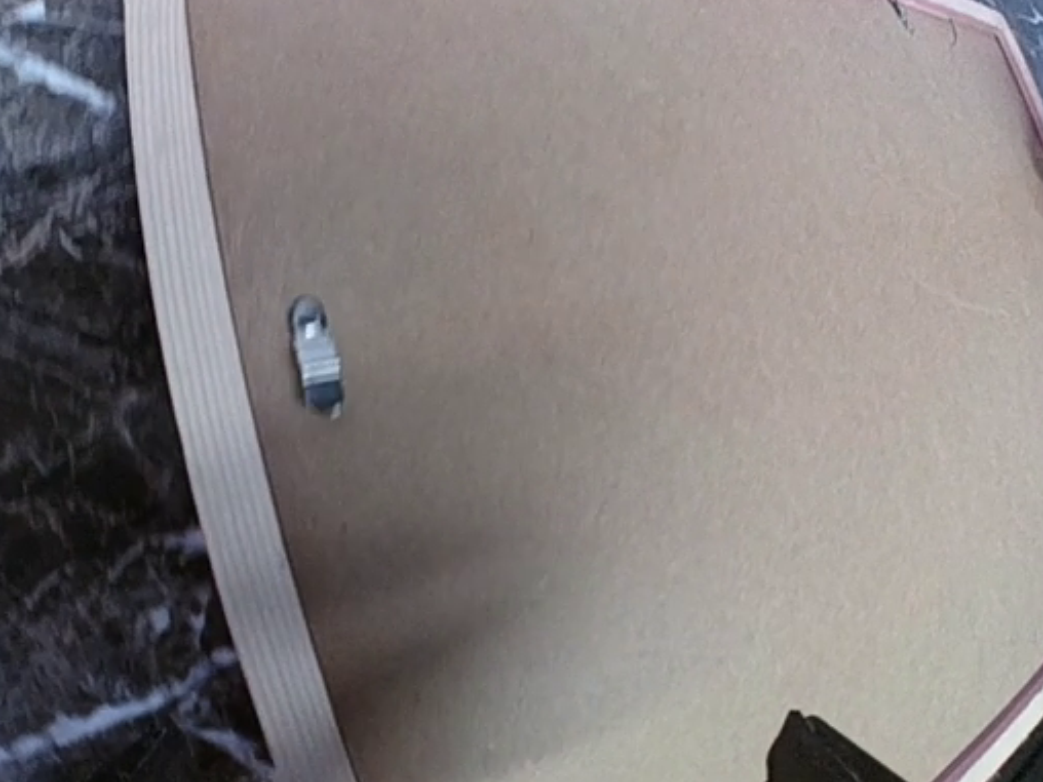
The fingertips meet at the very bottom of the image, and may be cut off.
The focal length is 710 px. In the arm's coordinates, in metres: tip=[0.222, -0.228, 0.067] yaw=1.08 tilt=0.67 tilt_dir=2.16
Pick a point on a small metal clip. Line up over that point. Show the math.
Small metal clip: pixel (311, 335)
Spot straight below the gripper: (403, 699)
Error right in the image ≈ -0.019 m
Error up in the image ≈ 0.075 m
Image right, in the arm's axes = (cos(yaw), sin(yaw)) = (cos(1.08), sin(1.08)) = (0.471, 0.882)
Image up, in the arm's axes = (-sin(yaw), cos(yaw)) = (-0.882, 0.471)
Move = error right · image right + error up · image up = -0.019 · (0.471, 0.882) + 0.075 · (-0.882, 0.471) = (-0.075, 0.019) m
Target = tip + move = (0.222, -0.228) + (-0.075, 0.019) = (0.147, -0.209) m
Distance to move = √((-0.075)² + 0.019²) = 0.077 m
Already lined up (within 0.02 m)? 0.077 ≥ 0.02, so no
